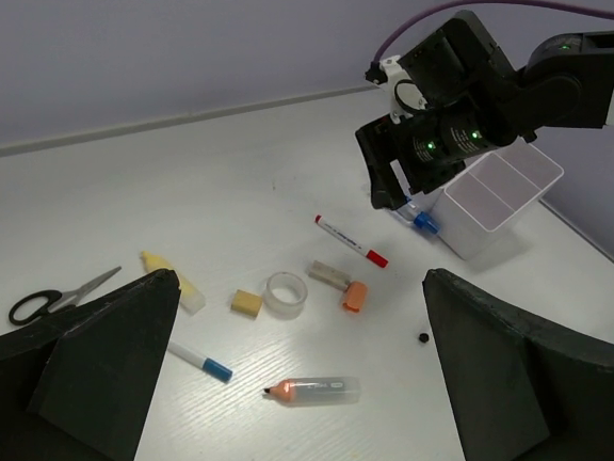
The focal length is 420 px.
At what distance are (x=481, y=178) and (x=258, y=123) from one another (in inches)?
15.25

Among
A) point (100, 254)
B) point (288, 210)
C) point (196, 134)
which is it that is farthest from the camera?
point (196, 134)

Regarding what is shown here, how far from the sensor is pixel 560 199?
2.626 feet

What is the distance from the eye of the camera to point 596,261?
68.7cm

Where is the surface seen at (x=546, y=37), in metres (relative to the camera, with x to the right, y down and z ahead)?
(0.431, -0.347, 0.735)

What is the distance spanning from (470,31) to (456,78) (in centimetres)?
3.7

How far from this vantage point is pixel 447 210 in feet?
2.004

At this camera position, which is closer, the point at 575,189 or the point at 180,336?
the point at 180,336

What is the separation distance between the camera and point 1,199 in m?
0.520

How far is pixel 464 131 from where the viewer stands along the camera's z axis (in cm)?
37.7

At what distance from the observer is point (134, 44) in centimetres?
60.6

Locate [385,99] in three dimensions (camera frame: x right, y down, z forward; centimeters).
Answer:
(16.9, -28.2, 89.6)

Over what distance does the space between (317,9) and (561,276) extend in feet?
2.003

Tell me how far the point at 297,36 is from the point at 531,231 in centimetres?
53.7

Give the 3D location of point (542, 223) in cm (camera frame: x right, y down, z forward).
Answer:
(41.8, -1.2, 72.7)

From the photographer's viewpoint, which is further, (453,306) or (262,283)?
(262,283)

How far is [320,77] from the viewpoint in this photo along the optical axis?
861 millimetres

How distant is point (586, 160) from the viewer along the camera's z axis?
739 millimetres

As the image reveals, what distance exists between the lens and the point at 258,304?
486 mm

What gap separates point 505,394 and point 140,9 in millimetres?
654

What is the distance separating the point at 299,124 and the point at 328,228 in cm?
25.6

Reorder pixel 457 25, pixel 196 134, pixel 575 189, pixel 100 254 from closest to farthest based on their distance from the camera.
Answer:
pixel 457 25 < pixel 100 254 < pixel 196 134 < pixel 575 189

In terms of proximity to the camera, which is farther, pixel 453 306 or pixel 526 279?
pixel 526 279
